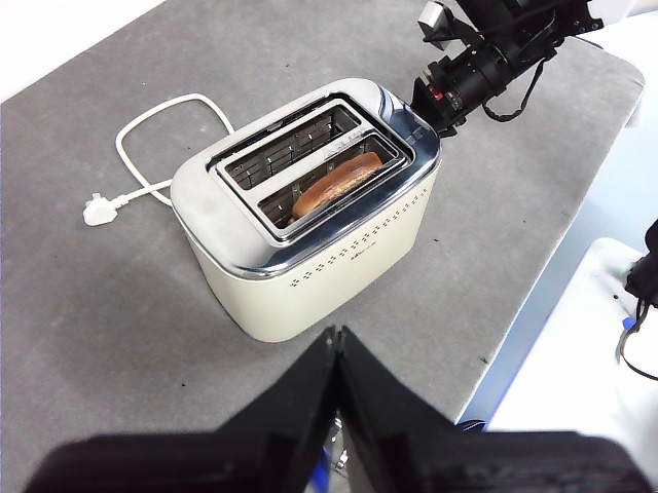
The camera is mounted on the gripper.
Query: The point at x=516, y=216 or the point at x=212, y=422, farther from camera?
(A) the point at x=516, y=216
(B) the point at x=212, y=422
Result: (A) the point at x=516, y=216
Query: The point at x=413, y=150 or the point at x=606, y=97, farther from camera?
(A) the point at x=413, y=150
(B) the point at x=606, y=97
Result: (B) the point at x=606, y=97
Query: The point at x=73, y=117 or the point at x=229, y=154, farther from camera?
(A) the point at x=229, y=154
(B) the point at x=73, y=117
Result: (B) the point at x=73, y=117
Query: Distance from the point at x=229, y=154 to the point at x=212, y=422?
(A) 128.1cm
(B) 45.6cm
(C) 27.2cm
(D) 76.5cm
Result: (C) 27.2cm
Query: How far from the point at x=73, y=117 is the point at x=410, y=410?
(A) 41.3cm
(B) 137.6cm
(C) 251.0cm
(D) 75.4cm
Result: (D) 75.4cm
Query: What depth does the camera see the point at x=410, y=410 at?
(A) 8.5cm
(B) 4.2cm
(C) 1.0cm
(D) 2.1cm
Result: (A) 8.5cm
